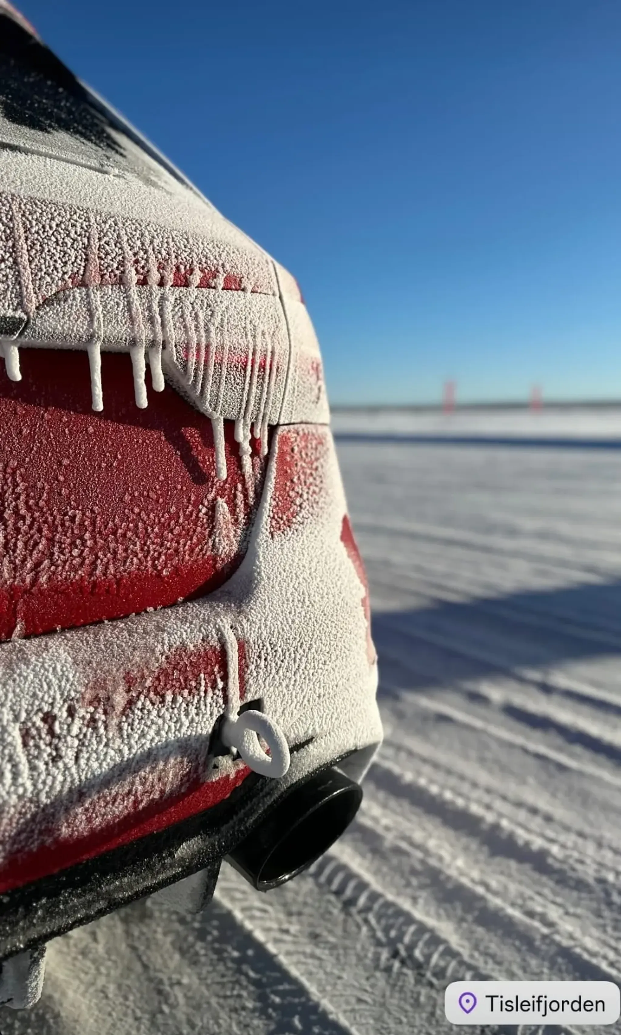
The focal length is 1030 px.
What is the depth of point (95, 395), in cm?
95.6
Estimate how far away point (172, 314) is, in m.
0.980
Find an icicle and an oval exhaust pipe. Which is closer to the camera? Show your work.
Icicle: pixel (135, 327), depth ≈ 95.9 cm
Oval exhaust pipe: pixel (297, 829), depth ≈ 112.5 cm
Compare the depths: 95.9 < 112.5
Closer: icicle
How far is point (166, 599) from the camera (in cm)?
102.4
